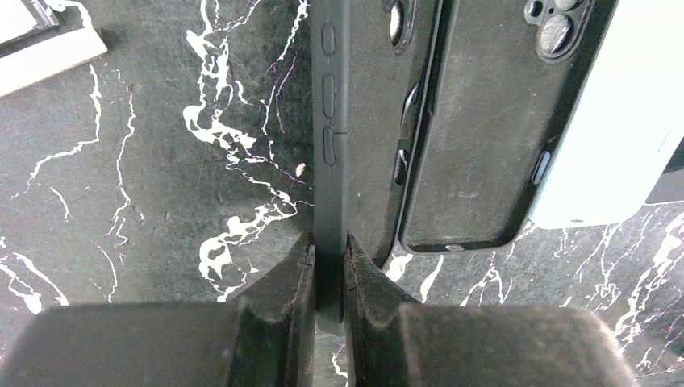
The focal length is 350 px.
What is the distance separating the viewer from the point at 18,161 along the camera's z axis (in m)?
0.140

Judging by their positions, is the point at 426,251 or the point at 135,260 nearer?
the point at 135,260

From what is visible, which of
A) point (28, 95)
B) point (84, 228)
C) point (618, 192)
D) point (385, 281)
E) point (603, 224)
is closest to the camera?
point (385, 281)

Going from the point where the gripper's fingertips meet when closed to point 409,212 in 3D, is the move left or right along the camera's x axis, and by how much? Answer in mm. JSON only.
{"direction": "right", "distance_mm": 42}

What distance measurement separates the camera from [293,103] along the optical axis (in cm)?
15.0

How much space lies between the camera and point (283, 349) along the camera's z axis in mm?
51

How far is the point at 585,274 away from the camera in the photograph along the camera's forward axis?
257 mm

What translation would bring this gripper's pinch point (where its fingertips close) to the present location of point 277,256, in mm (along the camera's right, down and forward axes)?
(-30, 15, 41)

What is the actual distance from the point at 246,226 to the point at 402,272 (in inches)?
3.92

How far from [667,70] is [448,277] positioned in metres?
0.159

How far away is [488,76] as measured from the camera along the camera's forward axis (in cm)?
16.2

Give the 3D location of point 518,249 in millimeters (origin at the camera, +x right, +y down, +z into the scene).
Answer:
(120, 34, 227)

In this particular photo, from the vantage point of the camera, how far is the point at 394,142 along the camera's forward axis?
0.545 ft

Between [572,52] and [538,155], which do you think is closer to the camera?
[572,52]

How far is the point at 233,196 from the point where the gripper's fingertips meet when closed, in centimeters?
5.3

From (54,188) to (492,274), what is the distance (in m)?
0.249

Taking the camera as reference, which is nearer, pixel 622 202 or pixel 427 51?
pixel 427 51

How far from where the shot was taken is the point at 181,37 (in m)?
0.130

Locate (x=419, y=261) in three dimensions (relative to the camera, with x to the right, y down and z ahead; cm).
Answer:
(5.1, 4.0, 21.4)

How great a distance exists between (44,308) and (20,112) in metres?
0.105

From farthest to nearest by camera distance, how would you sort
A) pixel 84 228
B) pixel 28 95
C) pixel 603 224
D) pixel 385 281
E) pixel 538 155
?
pixel 603 224 > pixel 538 155 > pixel 84 228 > pixel 28 95 > pixel 385 281

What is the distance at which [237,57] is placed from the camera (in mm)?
137

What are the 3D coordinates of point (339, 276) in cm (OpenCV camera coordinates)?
(0.1, 2.7, 11.9)

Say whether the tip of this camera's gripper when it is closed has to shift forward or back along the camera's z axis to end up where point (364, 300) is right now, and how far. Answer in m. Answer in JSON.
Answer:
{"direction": "back", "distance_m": 0.073}

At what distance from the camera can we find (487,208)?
7.95 inches

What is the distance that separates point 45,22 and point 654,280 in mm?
408

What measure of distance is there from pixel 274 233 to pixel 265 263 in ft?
0.067
